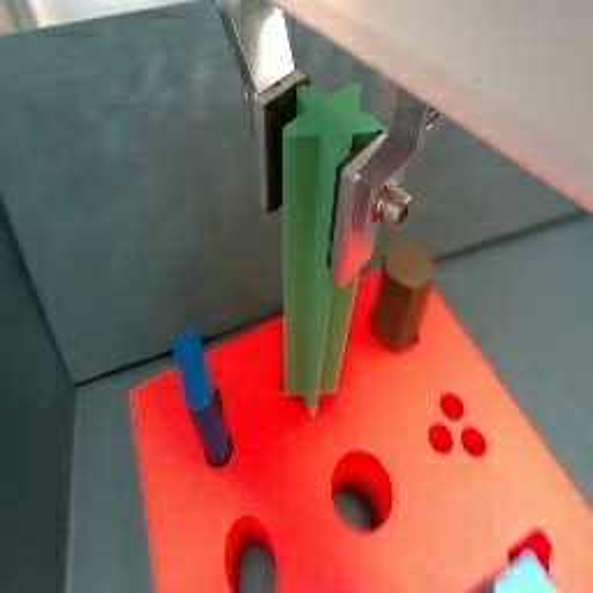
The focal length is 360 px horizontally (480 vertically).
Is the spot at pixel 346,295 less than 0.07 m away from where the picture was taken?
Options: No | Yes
No
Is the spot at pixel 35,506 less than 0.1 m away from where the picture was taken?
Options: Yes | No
No
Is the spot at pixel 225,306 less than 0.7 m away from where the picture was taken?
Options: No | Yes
Yes
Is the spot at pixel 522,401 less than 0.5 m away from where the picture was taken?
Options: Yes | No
Yes
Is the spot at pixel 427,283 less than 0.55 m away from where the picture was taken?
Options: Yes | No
Yes
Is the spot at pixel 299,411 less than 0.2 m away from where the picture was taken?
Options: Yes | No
No
